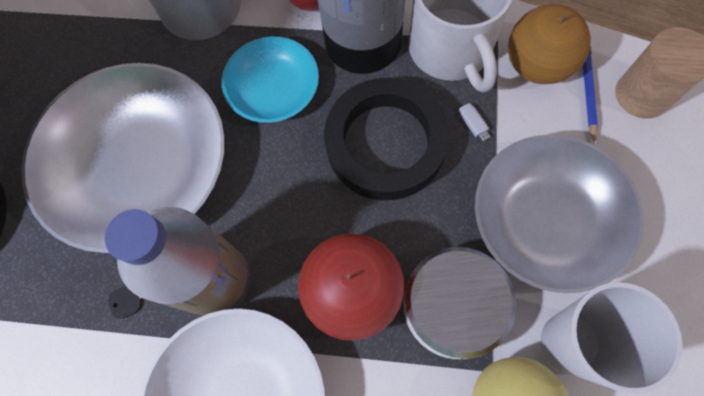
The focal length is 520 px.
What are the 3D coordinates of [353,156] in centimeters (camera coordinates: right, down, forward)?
(0.2, -3.8, 47.6)

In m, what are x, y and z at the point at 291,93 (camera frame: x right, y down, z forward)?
(-0.058, -0.099, 0.494)

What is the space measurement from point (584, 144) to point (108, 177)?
0.420 metres

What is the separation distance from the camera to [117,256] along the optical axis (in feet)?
0.947

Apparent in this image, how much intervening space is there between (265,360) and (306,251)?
95 millimetres

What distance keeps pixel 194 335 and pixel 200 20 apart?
0.291m

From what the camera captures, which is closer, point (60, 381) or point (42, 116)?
point (60, 381)

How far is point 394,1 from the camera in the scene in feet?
1.376

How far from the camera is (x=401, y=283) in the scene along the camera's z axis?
1.277 feet

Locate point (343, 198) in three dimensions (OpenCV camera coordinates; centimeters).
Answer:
(-0.7, 0.0, 46.4)

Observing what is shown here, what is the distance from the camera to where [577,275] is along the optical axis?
41.9cm

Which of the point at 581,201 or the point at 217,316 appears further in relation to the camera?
the point at 581,201

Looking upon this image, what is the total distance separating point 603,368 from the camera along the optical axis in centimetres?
38.7

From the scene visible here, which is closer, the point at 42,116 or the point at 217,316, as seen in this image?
the point at 217,316

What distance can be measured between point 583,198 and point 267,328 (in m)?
0.288

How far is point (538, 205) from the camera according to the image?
1.478 feet

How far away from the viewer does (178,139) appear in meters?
0.484

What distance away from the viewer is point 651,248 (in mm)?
440

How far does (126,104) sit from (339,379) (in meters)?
0.317

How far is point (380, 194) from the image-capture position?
17.57 inches

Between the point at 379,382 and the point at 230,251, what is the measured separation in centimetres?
15.8
